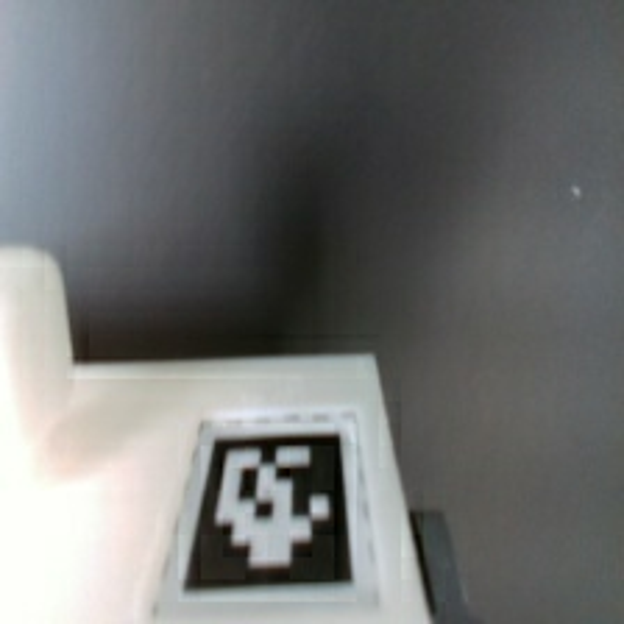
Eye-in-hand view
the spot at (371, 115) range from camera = 11 cm
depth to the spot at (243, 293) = 11 cm
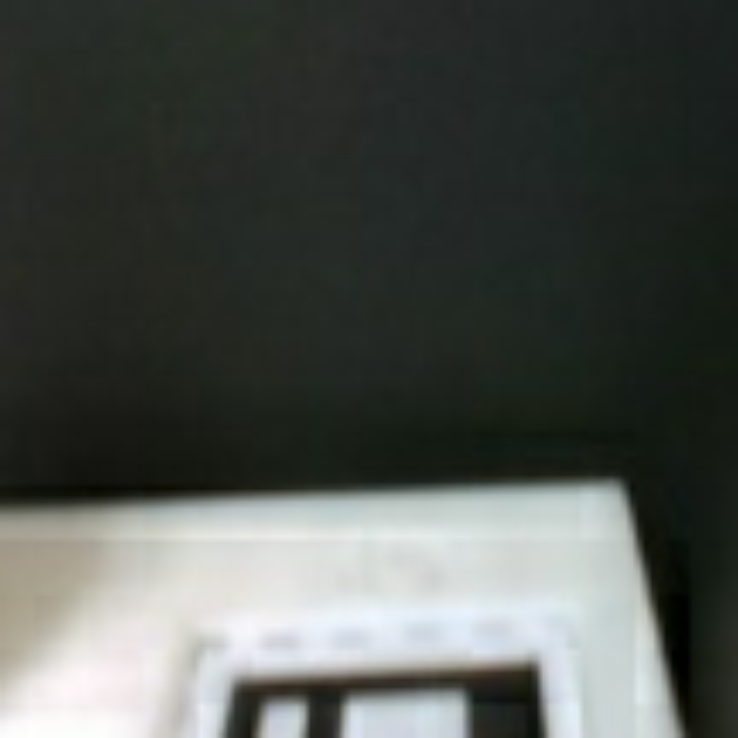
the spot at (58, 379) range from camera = 10 cm
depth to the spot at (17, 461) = 10 cm
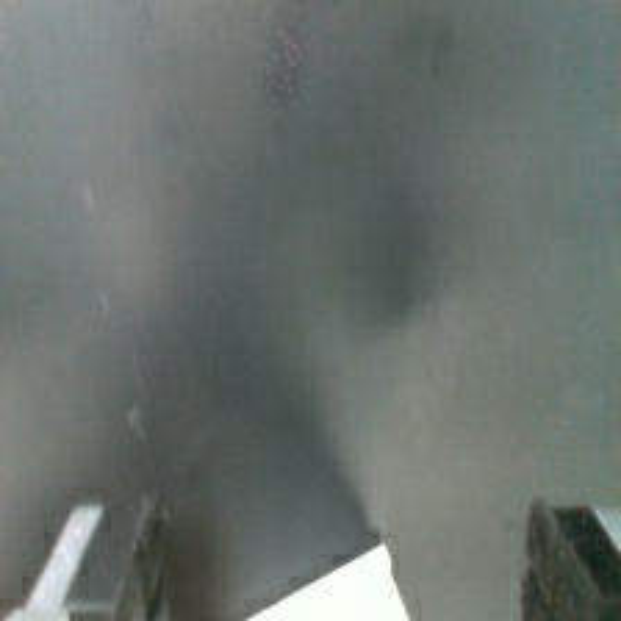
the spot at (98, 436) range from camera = 9 cm
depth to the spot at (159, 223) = 9 cm
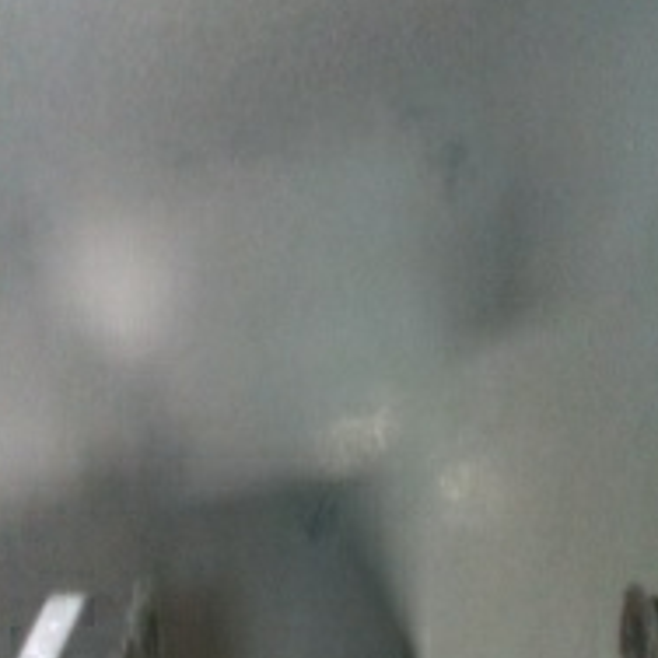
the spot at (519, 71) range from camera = 9 cm
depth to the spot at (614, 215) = 10 cm
